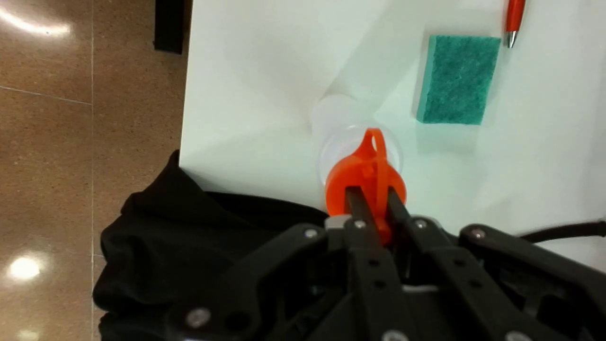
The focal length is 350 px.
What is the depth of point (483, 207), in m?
0.393
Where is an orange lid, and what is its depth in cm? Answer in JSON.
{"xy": [365, 171], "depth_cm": 16.5}
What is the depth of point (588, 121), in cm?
36.1
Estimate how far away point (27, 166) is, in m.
1.117
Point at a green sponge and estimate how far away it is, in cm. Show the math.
Position in the image: (461, 56)
Edge pixels: (451, 123), (465, 36)
Apparent span = √((465 − 451)² + (123 − 36)²) = 88 px
Physical span ≈ 8.1 cm
Depth = focal length × physical span ÷ apparent span = 350 × 8.1 ÷ 88 = 32.2 cm
